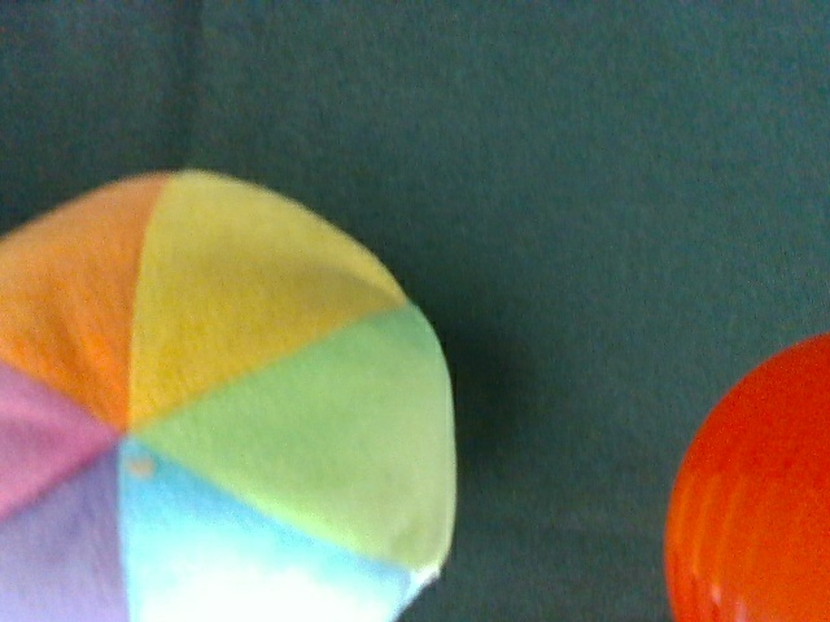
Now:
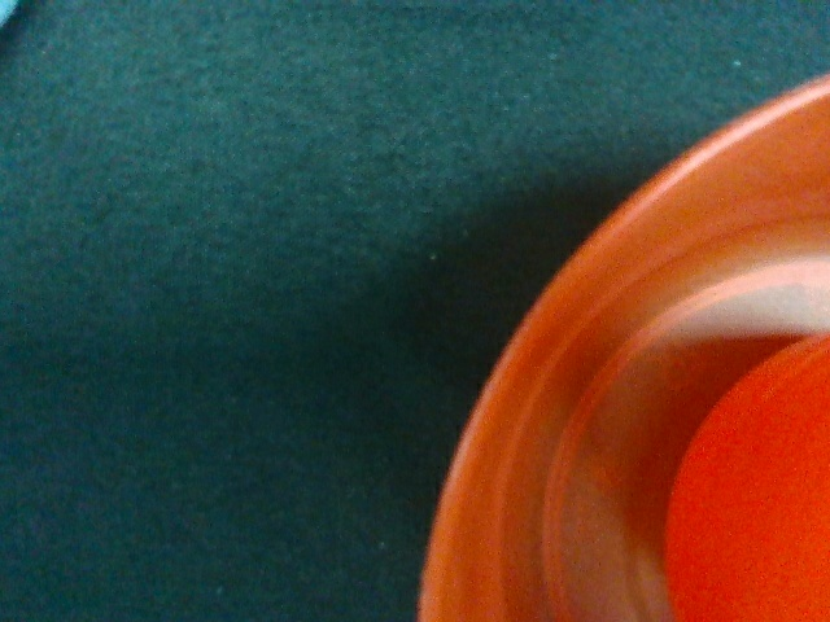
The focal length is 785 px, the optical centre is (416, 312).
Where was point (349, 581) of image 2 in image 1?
out of view
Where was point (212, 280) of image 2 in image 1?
out of view
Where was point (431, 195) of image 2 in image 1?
out of view
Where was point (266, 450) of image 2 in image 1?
out of view
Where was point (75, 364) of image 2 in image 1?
out of view
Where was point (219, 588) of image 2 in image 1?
out of view
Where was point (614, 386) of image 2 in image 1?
out of view
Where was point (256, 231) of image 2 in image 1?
out of view
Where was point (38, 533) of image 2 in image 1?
out of view
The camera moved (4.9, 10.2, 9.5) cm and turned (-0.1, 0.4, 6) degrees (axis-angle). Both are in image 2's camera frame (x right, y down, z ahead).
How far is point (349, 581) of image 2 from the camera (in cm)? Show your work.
Same point in image 1: out of view, so can't triangulate
Depth by eye ≈ 12.1 cm
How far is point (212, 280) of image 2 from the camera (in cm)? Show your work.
Same point in image 1: out of view, so can't triangulate
Depth by eye ≈ 12.1 cm
